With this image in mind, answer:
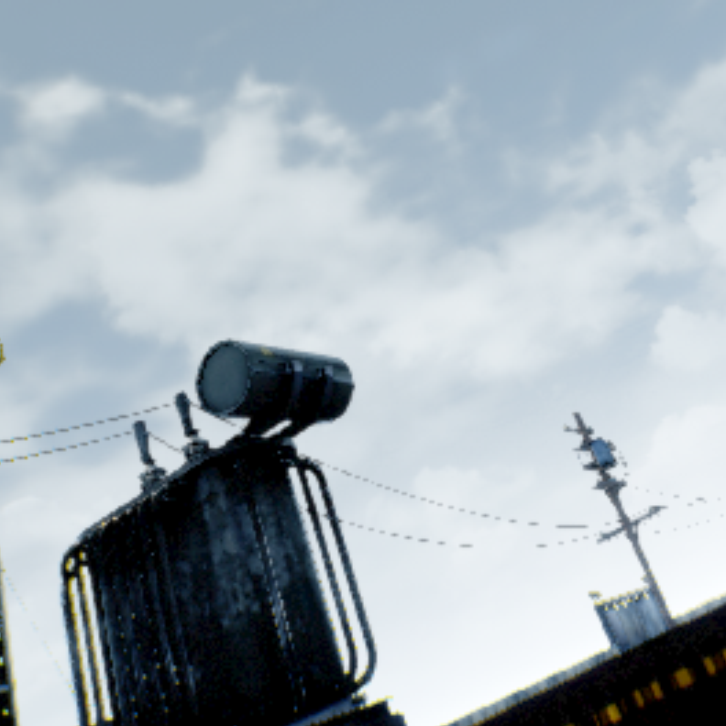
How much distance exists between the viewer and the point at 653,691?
1019 centimetres

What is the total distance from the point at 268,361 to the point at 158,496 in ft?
5.72

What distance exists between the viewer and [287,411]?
1026 cm

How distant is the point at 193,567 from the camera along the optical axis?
10.4 m

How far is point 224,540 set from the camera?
10210 mm

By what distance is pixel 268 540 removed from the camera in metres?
10.2

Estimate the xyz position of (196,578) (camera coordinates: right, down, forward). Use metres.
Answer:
(-1.63, 2.15, 10.37)

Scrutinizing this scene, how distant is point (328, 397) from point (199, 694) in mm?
3154

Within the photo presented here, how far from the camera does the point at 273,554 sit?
10.1 m

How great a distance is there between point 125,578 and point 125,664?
0.79m

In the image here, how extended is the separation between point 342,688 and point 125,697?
82.9 inches

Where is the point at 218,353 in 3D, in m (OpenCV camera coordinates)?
(-1.49, -0.18, 10.20)

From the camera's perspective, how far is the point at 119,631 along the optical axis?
33.4 feet

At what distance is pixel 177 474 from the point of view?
10550 mm

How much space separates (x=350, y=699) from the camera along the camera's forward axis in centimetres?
970

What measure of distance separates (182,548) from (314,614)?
1632 mm

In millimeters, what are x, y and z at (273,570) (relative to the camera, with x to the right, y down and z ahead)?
(-786, 1974, 9700)
